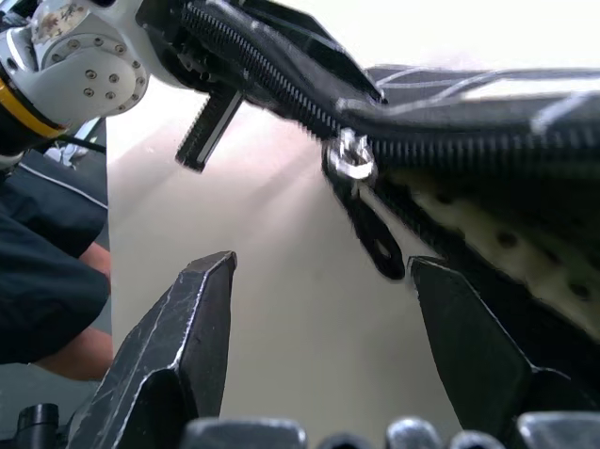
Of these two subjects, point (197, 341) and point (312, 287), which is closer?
point (197, 341)

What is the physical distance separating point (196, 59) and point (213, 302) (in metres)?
0.102

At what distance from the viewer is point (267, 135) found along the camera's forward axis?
0.232 metres

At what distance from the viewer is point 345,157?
7.4 cm

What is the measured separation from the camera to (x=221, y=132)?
0.547ft

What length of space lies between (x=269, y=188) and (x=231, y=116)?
0.176 feet

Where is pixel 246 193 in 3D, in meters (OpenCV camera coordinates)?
(-0.031, -0.018, 0.217)

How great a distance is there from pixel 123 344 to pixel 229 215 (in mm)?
154

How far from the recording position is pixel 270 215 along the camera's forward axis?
0.654 ft

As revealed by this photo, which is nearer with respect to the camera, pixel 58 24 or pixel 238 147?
pixel 58 24

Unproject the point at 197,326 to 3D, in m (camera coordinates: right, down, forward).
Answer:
(-0.018, 0.018, 0.066)

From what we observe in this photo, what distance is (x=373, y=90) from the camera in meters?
0.105

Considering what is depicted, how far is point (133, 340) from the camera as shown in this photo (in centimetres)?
6.3

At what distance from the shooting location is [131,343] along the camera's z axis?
6.2 cm

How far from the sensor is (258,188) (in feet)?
0.701

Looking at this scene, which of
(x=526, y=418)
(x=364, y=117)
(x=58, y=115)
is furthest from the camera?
(x=58, y=115)

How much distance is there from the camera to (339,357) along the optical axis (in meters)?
0.141

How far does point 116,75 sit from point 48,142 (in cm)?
7.3

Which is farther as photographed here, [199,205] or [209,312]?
[199,205]

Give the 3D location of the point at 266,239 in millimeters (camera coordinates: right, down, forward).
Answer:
(-17, 8, 192)

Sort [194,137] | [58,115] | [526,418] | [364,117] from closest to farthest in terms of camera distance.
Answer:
[526,418], [364,117], [194,137], [58,115]

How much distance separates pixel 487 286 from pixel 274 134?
0.178m

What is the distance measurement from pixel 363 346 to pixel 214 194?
136mm
